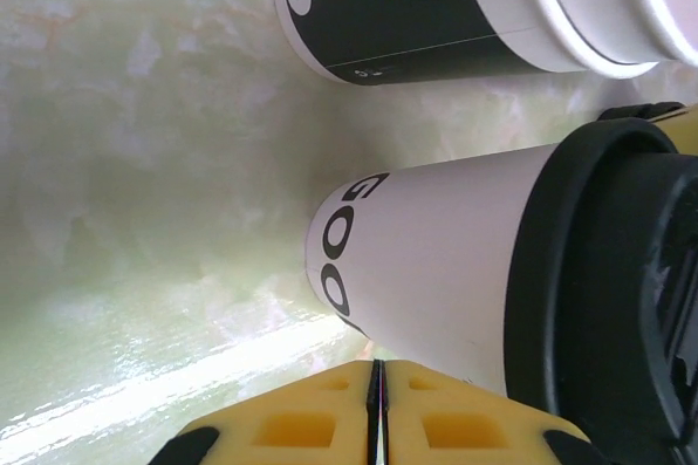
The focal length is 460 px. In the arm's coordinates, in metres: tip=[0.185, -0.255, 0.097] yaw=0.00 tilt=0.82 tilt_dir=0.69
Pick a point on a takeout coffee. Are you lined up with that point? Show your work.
Takeout coffee: at (445, 280)
Going straight down, the gripper lands at: (227, 287)
Error right in the image ≈ 0.017 m
Error up in the image ≈ 0.014 m
Image right, in the arm's axes = (cos(yaw), sin(yaw)) = (cos(0.00), sin(0.00)) = (1.000, 0.000)
Image up, in the arm's axes = (-sin(yaw), cos(yaw)) = (0.000, 1.000)
Move = error right * image right + error up * image up = 0.017 * (1.000, 0.000) + 0.014 * (0.000, 1.000) = (0.017, 0.014) m
Target = tip + move = (0.185, -0.255) + (0.017, 0.014) = (0.202, -0.241) m
Length of the move = sqrt(0.017^2 + 0.014^2) = 0.022 m
Lined up (within 0.02 m)? 0.022 >= 0.02, so no
